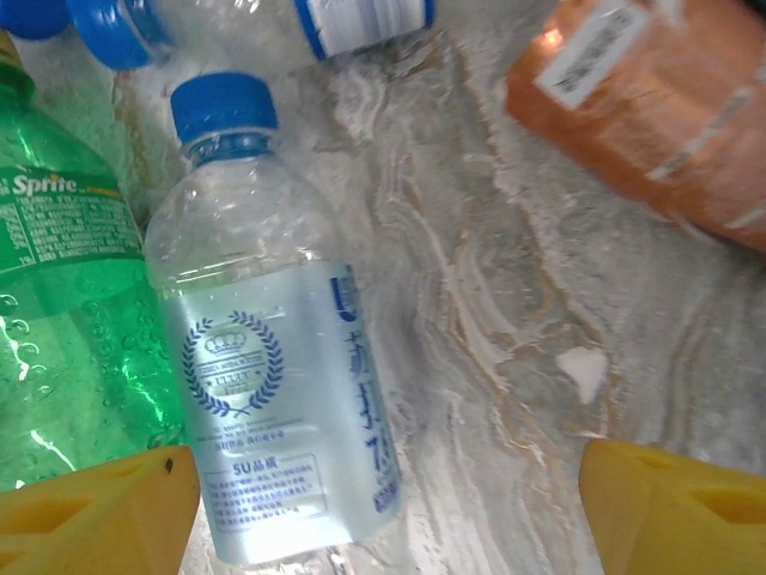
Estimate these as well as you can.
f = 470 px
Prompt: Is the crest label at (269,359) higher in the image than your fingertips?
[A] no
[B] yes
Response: [B]

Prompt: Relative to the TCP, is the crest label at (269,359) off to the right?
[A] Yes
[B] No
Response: [B]

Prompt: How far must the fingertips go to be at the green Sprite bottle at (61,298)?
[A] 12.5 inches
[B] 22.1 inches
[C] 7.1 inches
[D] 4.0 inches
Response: [D]

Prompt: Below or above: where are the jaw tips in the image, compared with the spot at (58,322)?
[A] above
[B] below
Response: [B]

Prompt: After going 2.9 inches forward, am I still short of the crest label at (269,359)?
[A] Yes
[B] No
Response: [B]

